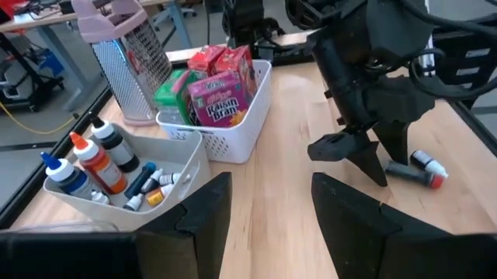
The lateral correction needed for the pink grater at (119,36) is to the left.
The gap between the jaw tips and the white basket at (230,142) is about 0.26 m.
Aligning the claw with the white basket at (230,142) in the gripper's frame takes 0.04 m to the left and 0.07 m down.
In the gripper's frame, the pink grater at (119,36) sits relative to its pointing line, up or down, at 0.08 m up.
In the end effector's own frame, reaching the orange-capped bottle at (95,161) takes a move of 0.23 m to the left, 0.09 m down and 0.23 m forward.
